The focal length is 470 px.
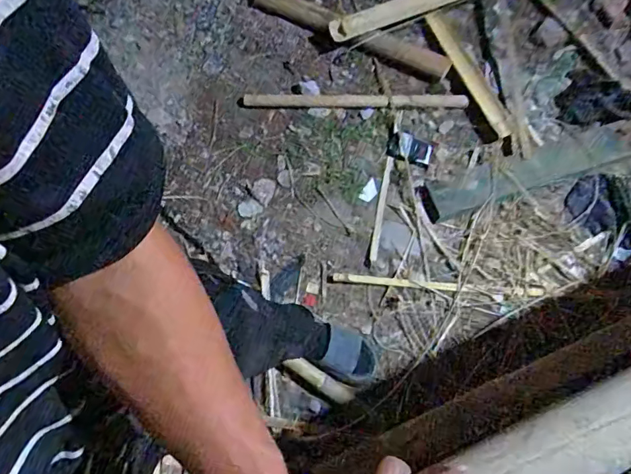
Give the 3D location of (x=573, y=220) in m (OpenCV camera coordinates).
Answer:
(0.744, -0.049, 1.342)

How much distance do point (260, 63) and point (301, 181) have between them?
414mm

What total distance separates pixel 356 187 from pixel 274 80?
1.418 ft

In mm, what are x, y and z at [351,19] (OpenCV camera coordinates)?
(109, -656, 1407)

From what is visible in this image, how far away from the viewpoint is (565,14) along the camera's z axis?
1.616 meters

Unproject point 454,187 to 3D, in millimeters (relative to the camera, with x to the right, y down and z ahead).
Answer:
(400, -142, 1347)

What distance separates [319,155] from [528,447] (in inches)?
43.27

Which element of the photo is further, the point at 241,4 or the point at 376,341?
the point at 241,4

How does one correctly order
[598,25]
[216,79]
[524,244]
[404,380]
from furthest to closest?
1. [598,25]
2. [216,79]
3. [524,244]
4. [404,380]

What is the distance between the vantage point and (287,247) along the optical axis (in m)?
1.315

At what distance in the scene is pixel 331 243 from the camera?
1309 millimetres

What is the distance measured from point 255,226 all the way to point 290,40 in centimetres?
63.6

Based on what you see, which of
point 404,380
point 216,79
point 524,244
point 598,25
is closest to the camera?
point 404,380

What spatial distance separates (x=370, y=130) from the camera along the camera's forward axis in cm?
139.9

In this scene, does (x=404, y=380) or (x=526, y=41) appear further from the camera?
(x=526, y=41)

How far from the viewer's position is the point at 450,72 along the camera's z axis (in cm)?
144.8

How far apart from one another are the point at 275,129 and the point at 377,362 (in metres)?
0.723

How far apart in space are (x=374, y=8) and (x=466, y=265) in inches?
33.04

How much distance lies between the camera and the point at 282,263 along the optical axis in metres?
1.300

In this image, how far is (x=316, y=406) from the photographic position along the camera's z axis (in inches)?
45.30

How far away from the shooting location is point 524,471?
36.6 cm

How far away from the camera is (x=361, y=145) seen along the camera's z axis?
1392 mm

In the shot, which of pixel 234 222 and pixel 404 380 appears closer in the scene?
pixel 404 380
